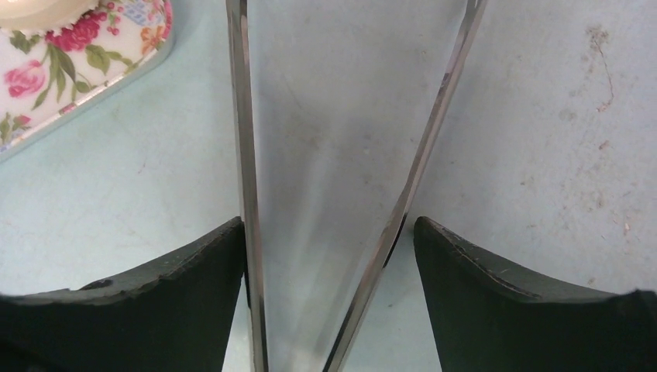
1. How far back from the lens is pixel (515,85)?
15.7 cm.
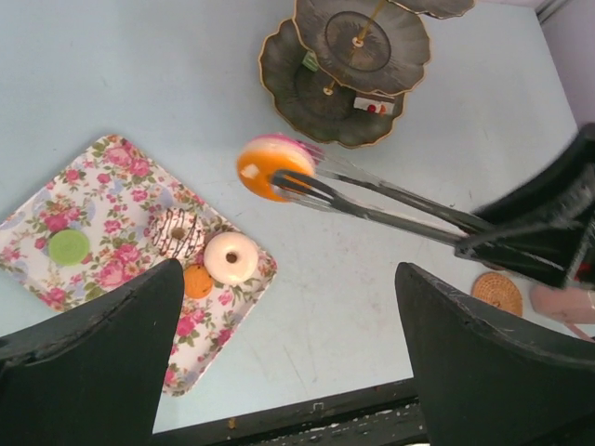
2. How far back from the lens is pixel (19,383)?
6.1 cm.
